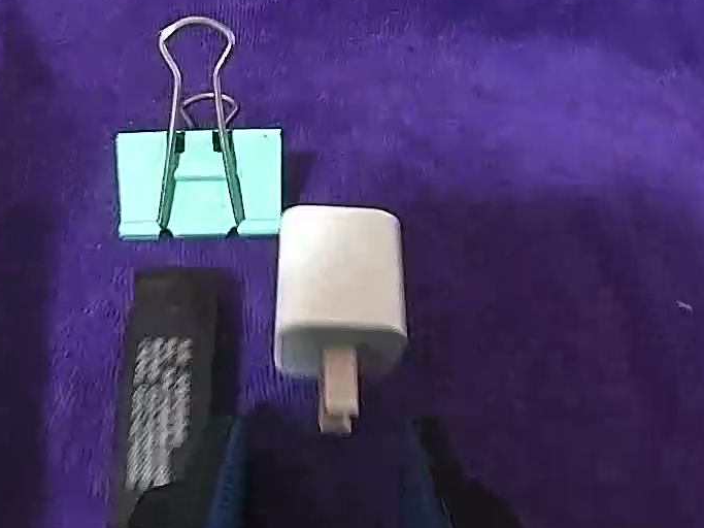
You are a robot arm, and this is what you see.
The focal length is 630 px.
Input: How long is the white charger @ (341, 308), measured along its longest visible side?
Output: A ruler laid along the white charger @ (341, 308) would read about 1.9 inches.
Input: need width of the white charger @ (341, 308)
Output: The estimated width of the white charger @ (341, 308) is 1.0 inches.
